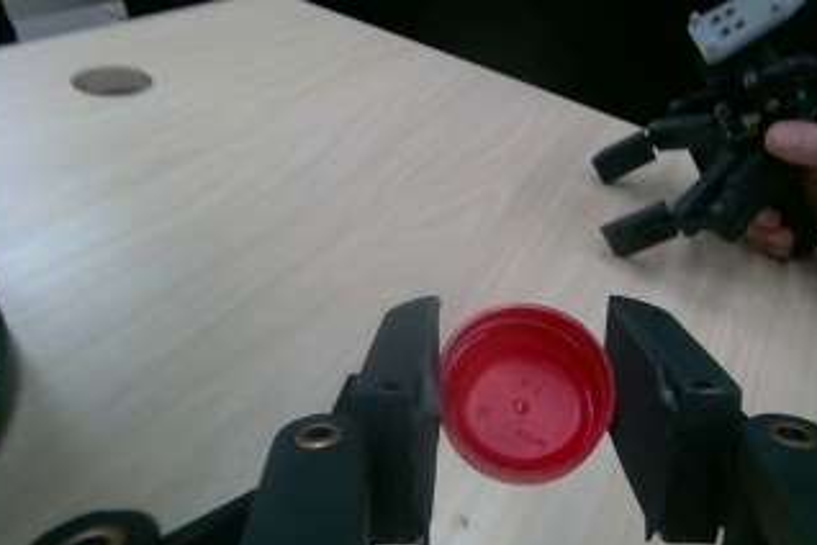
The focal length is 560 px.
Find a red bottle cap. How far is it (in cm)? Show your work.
Location: (525, 366)
Edge pixels: (526, 304), (526, 482)
Span in pixels = 482 - 304 = 178 px
Physical span ≈ 2.9 cm
Distance = focal length · physical span / span in pixels = 560 · 2.9 / 178 = 9.1 cm
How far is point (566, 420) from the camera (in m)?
0.094
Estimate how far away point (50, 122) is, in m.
0.340
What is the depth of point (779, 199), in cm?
33.6
